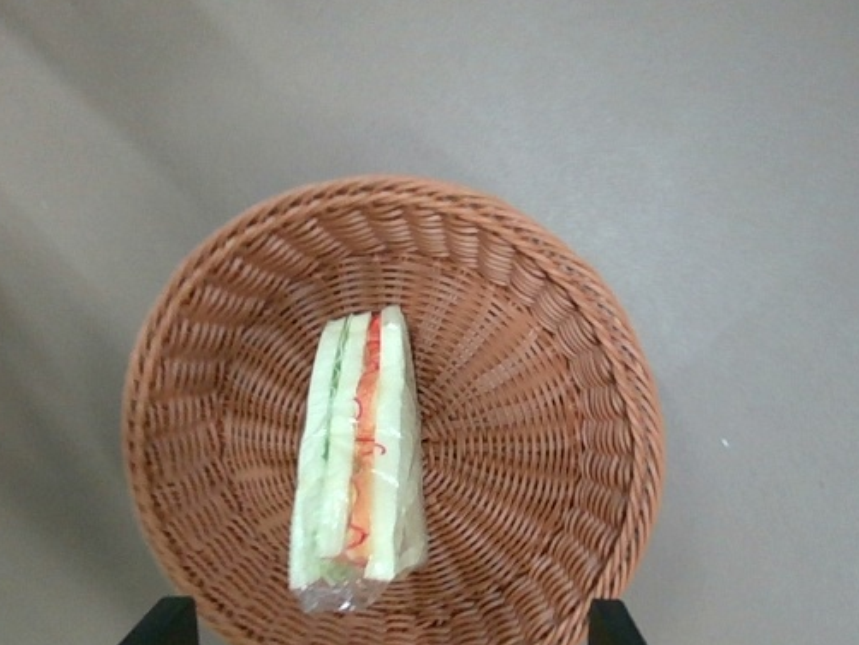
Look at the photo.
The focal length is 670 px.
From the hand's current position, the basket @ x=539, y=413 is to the right.
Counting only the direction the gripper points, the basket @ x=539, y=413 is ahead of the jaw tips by 221 millimeters.
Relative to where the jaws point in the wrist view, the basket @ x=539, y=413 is 6 millimeters up.
